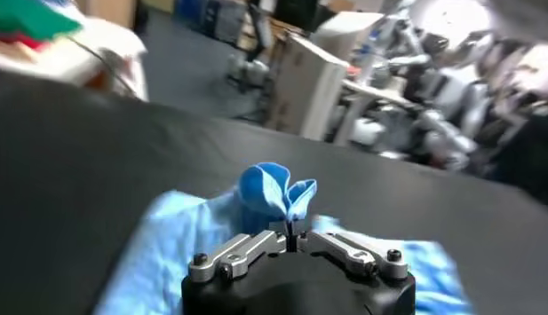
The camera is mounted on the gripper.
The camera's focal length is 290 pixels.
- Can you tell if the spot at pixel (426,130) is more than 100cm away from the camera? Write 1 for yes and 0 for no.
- 1
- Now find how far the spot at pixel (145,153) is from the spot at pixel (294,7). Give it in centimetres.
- About 190.9cm.
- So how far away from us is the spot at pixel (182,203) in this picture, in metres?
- About 0.329m.
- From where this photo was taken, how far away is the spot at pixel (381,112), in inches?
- About 88.9in.
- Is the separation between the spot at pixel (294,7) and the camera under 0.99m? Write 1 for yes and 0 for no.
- 0
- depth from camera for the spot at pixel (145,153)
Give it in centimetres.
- About 41.3cm.
